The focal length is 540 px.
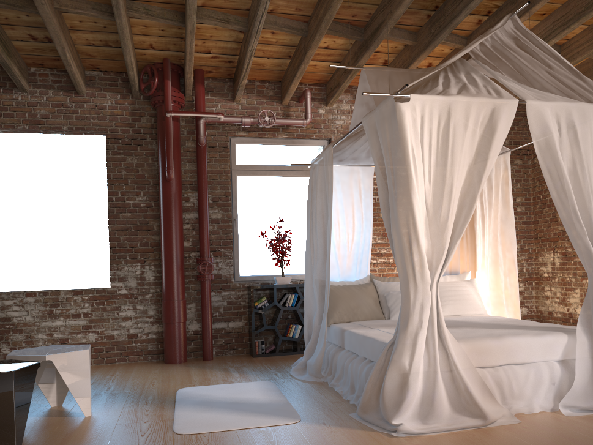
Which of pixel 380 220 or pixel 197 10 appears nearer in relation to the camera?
pixel 197 10

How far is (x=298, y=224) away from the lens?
6.93 m

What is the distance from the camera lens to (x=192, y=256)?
652 cm

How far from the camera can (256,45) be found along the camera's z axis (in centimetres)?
537

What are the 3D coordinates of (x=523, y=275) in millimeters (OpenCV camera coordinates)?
(3208, 746, 7445)

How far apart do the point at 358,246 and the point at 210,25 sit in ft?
8.62

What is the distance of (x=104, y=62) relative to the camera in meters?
6.28

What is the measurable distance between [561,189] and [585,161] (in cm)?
26

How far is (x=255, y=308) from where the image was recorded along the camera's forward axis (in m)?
6.44

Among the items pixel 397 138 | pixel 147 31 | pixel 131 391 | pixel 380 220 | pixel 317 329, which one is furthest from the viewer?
pixel 380 220

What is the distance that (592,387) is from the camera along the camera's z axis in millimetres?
3451

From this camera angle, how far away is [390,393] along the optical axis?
3256 mm

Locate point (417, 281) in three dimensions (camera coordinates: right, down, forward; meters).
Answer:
(0.76, 0.37, 3.35)

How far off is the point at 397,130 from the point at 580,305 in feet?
15.1

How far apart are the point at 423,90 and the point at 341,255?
2.12m

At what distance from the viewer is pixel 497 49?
4085 mm

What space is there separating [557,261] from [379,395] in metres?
4.69

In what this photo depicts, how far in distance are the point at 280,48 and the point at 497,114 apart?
10.3ft

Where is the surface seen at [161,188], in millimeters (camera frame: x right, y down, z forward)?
(-1524, -380, 6259)

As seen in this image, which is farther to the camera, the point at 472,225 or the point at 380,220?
the point at 380,220

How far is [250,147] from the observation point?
6.89 metres

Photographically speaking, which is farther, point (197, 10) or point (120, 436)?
point (197, 10)

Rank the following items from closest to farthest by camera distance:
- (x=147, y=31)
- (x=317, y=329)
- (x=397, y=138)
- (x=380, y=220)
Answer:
(x=397, y=138) → (x=317, y=329) → (x=147, y=31) → (x=380, y=220)
